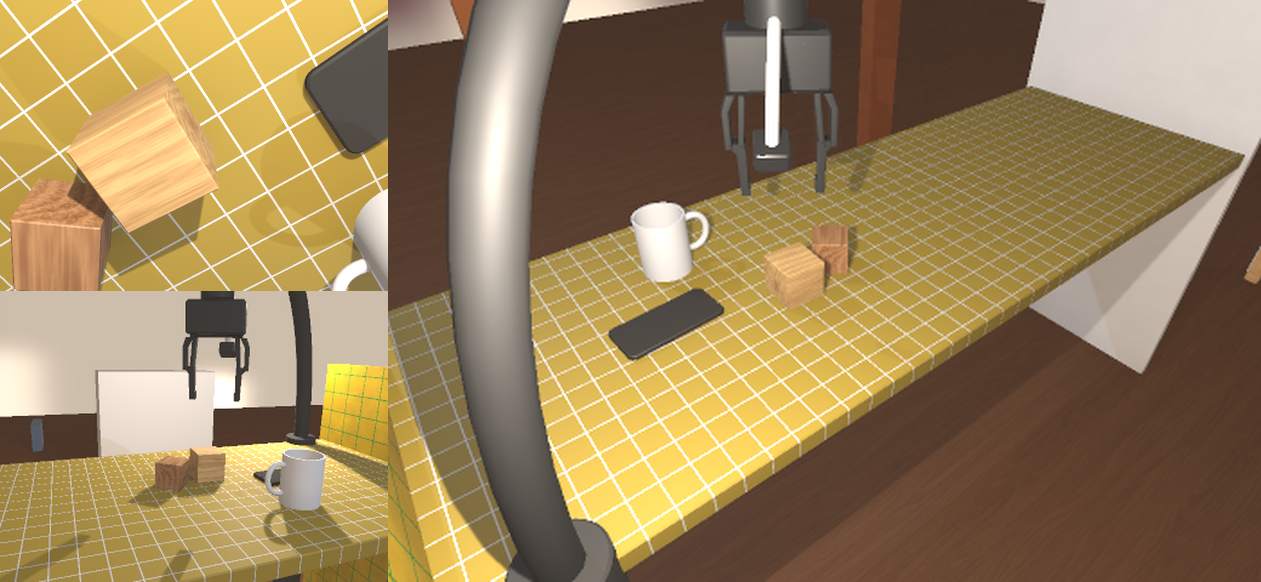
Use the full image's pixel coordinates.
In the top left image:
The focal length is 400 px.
**How far does the camera sit from the cube at pixel x=60, y=239? Use inches.**
9.7 in.

**How much distance separates the camera from the block at pixel x=145, y=154? Use inches.**
8.5 in.

**Estimate the real-world distance between the block at pixel x=145, y=154 and the point at x=116, y=107. Use inches.**
1.9 in.

**Which is farther out, the point at x=251, y=86 or the point at x=214, y=254?**
The point at x=214, y=254.

**Find the depth of the point at x=147, y=21. Use inches.**
9.7 in.

**What depth does the camera see the point at x=116, y=107 at? Use inches.**
9.7 in.

**Distance between the cube at pixel x=60, y=239 and the point at x=147, y=21 please
Use inches.**
5.6 in.

**Can you tell how far the point at x=233, y=2 is from the camera? Use inches.**
9.6 in.

